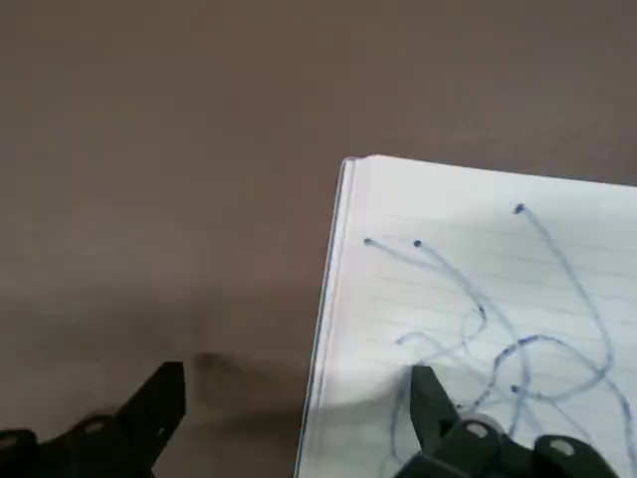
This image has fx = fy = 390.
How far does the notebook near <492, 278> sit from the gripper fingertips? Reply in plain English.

About 8.3 centimetres.

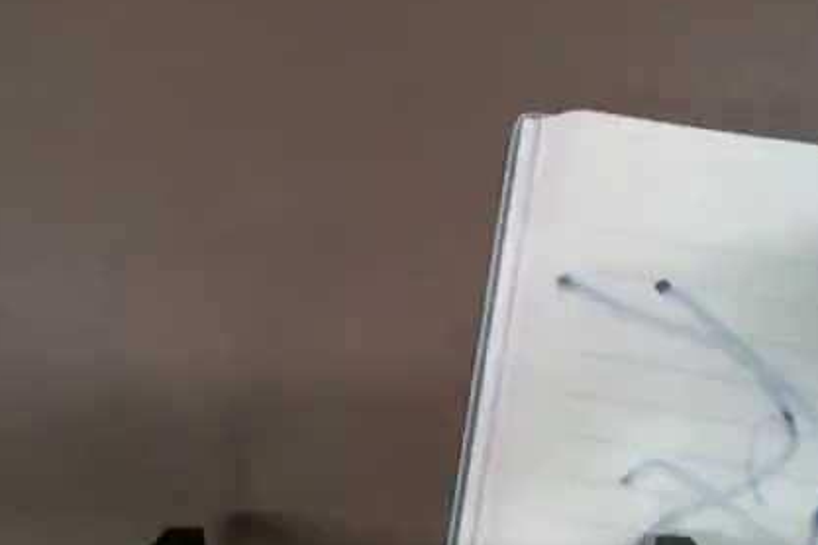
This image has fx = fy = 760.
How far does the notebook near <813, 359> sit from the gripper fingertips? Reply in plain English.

About 8.3 centimetres.

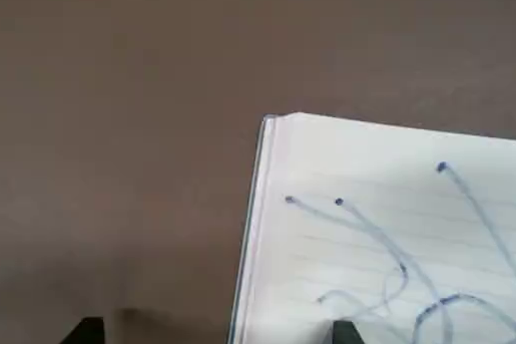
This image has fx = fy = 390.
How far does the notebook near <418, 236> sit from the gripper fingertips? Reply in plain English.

About 8.3 centimetres.

